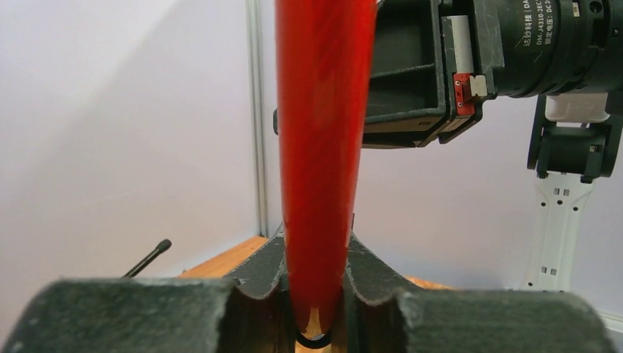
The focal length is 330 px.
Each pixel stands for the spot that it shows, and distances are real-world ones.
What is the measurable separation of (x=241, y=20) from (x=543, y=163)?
33.31 inches

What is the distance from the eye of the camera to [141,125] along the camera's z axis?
737mm

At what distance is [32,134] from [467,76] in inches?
27.77

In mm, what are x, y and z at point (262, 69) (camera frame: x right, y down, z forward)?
(-149, -324, 997)

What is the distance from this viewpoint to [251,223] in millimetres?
1079

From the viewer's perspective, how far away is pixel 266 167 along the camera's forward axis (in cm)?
107.2

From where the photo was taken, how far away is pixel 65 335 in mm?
32

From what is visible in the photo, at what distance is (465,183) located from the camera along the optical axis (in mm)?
751

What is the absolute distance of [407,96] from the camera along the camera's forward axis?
0.495 feet

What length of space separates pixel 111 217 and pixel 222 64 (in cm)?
47.7

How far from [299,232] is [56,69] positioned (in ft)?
2.372

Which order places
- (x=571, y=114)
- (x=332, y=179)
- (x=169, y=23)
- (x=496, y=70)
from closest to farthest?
(x=332, y=179)
(x=496, y=70)
(x=571, y=114)
(x=169, y=23)

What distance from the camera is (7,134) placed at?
55.1 centimetres

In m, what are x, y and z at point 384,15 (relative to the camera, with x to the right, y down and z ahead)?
(0.035, -0.076, 0.155)

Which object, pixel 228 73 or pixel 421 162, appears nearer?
pixel 421 162

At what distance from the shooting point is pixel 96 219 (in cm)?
68.0

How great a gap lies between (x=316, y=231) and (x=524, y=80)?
150mm

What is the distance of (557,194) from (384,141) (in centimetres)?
37.1

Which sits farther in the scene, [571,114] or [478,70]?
[571,114]

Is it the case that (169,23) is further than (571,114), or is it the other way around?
(169,23)

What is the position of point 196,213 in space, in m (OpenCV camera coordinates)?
(-0.310, 0.101, 0.889)

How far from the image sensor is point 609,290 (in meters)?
0.639

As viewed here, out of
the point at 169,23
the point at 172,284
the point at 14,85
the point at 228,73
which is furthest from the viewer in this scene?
the point at 228,73
